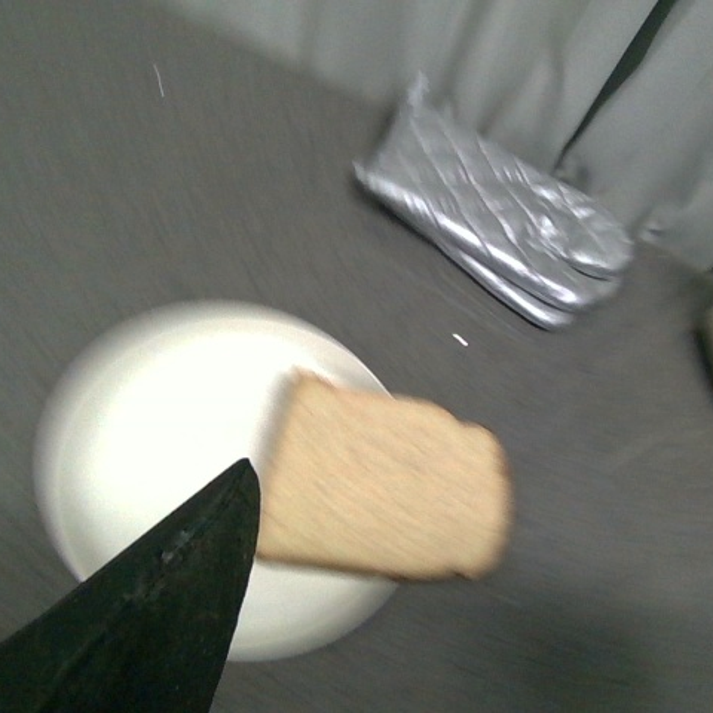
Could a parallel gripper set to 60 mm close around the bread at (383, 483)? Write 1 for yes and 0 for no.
0
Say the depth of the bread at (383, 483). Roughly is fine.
It's about 324 mm away.
